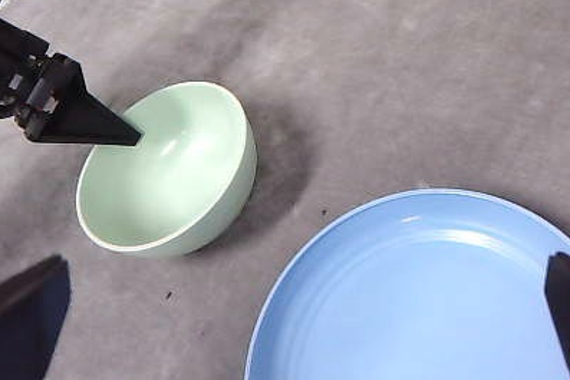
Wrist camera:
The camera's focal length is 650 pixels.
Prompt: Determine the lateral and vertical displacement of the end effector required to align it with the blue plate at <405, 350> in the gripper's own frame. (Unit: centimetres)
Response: 5.4cm right, then 17.6cm down

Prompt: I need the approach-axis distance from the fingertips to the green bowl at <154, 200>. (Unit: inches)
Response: About 13.4in

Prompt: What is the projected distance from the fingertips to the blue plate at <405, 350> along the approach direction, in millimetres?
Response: About 182mm

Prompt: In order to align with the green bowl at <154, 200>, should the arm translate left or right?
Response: Left

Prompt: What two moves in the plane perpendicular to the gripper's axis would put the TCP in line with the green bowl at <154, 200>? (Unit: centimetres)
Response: 11.8cm left, then 16.7cm down

